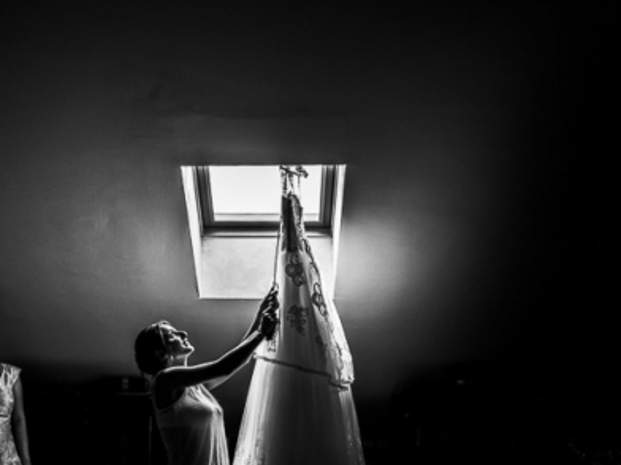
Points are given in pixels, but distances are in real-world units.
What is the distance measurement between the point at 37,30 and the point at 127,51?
288 mm

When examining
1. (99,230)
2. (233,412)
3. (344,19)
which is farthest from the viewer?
(233,412)

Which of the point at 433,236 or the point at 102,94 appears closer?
the point at 102,94

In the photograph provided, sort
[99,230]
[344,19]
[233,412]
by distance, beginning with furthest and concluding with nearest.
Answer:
[233,412], [99,230], [344,19]

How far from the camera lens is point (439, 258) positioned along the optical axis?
3.67 meters

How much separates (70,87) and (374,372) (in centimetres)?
199

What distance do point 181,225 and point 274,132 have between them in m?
0.64

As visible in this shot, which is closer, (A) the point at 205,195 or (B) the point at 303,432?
(B) the point at 303,432

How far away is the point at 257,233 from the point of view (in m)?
3.93

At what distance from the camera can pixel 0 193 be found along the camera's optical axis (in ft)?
11.0

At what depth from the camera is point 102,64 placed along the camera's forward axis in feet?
9.46

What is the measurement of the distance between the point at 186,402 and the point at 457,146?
51.4 inches

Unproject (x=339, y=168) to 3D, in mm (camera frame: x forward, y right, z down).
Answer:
(3490, 111, -245)

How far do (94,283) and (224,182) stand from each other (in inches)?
27.9

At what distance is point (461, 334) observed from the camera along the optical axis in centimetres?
402

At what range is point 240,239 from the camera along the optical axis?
394cm

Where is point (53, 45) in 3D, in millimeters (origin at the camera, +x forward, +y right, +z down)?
(2824, -819, -600)

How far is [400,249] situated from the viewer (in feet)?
11.9

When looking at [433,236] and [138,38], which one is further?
[433,236]

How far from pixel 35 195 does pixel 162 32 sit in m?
0.95

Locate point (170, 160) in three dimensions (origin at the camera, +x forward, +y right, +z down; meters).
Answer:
(3.25, -0.51, -0.26)

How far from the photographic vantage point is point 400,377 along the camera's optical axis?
4.20 metres

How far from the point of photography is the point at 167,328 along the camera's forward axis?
2831 mm
